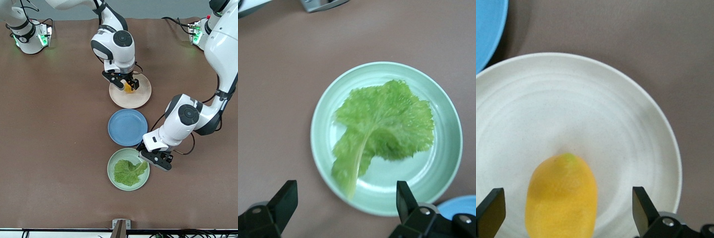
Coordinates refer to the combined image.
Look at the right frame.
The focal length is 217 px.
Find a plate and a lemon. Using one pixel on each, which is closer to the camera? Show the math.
Plate: pixel (553, 100), depth ≈ 20.2 cm
Lemon: pixel (562, 200), depth ≈ 16.8 cm
Compare the depths: 16.8 < 20.2
Answer: lemon
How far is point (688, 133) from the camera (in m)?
0.213
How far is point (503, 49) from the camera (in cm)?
20.3
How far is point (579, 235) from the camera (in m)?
0.171
